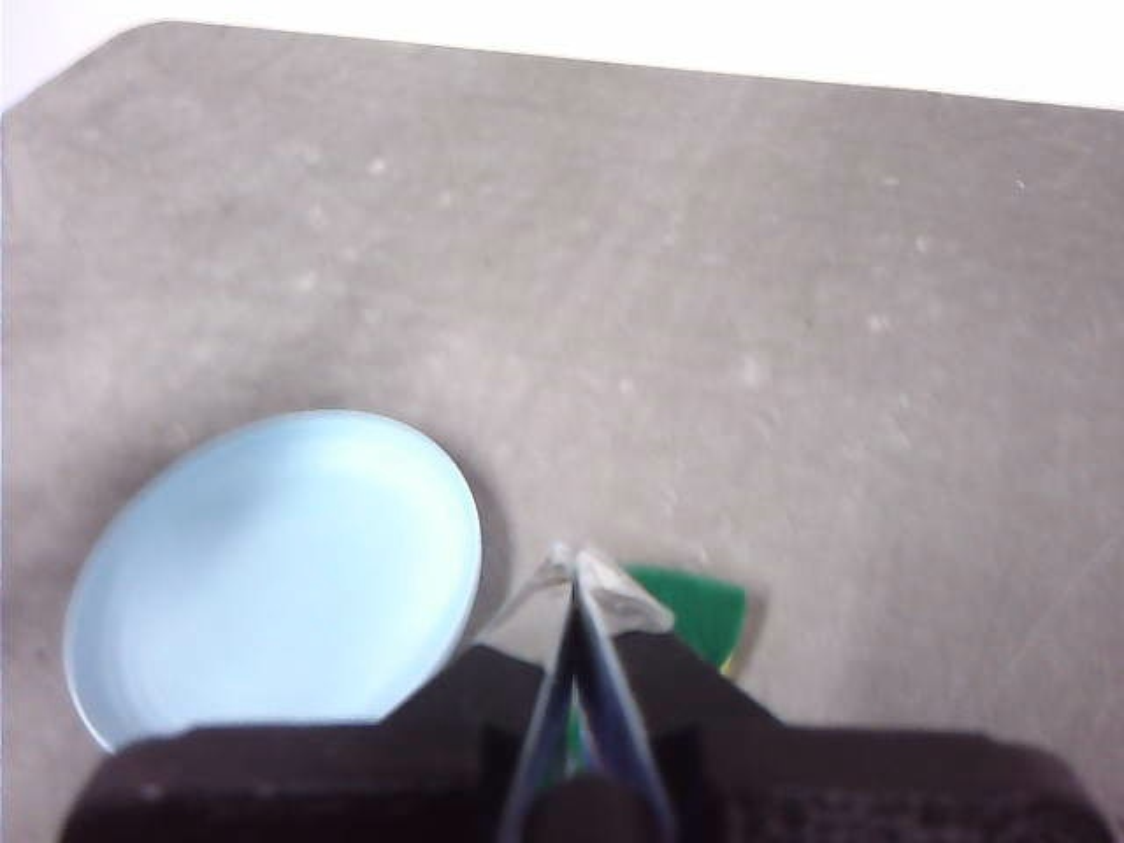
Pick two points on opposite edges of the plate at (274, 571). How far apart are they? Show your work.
True size ≈ 19.7 cm
Edge pixels: (71, 597), (481, 550)
Size in pixels = √((481 - 71)² + (597 - 550)²) = 413 px
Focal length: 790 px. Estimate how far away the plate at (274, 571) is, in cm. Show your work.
Depth = focal length · true size / size in pixels = 790 · 19.7 / 413 = 37.7 cm
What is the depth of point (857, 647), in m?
0.357
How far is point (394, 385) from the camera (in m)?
0.486
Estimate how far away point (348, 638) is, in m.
0.377
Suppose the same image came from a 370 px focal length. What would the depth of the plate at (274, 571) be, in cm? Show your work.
Depth = focal length · true size / size in pixels = 370 · 19.7 / 413 = 17.6 cm
